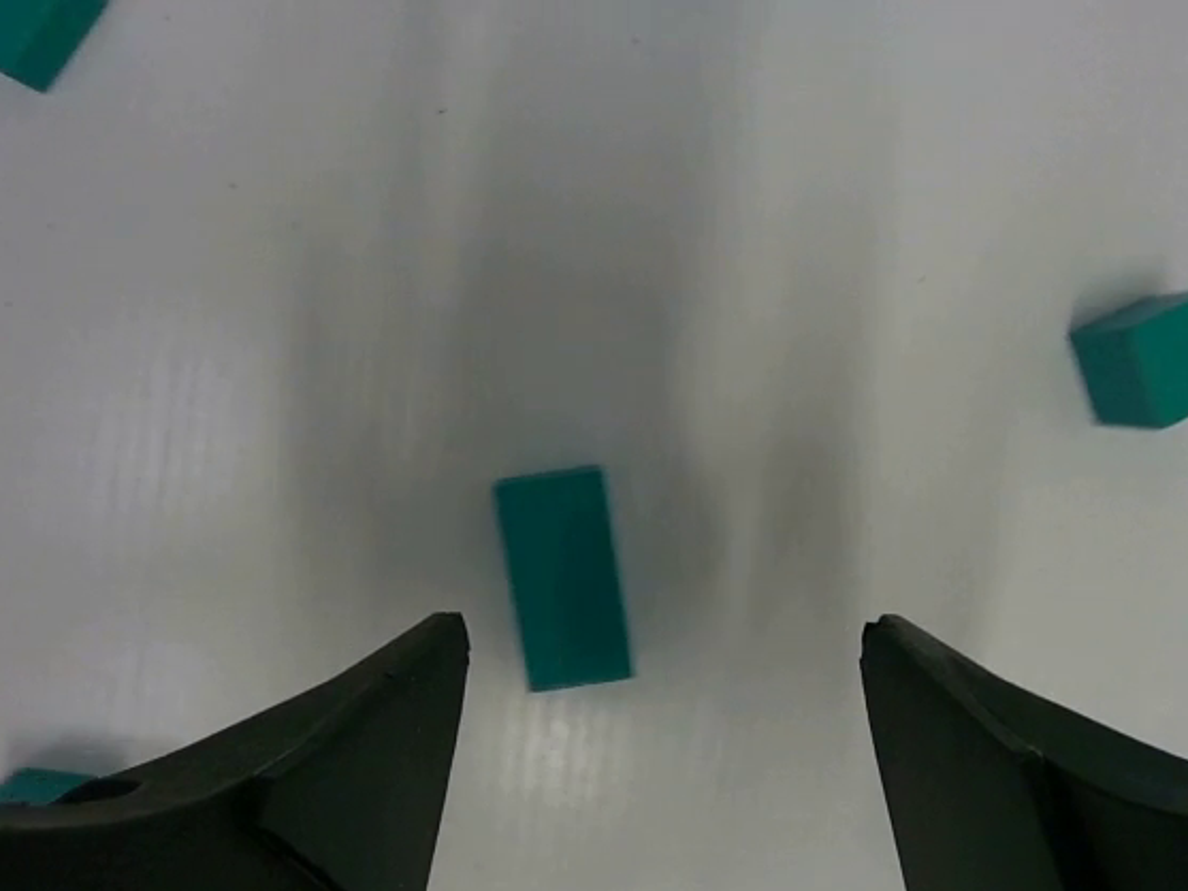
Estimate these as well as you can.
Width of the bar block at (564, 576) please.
Approx. 2.4 centimetres
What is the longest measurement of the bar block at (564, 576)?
Approx. 4.9 centimetres
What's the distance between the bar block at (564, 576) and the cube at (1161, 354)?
Approx. 14.2 centimetres
